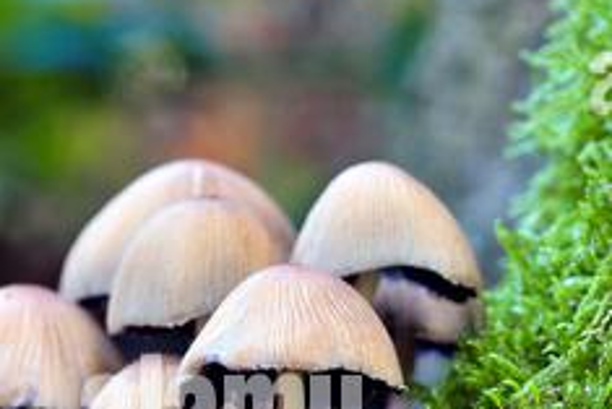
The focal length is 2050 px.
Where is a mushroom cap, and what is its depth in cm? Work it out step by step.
Position in the image: (144, 204)
Endpoints: (66, 259), (251, 181)
Apparent span = √((251 − 66)² + (259 − 181)²) = 201 px
Real span ≈ 3.0 cm
Distance from the camera = focal length × real span / apparent span = 2050 × 3.0 / 201 = 30.6 cm
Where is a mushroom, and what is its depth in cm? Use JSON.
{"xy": [300, 350], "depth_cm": 25.2}
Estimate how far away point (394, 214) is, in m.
0.274
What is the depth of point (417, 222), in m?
0.275
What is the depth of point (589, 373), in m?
0.255
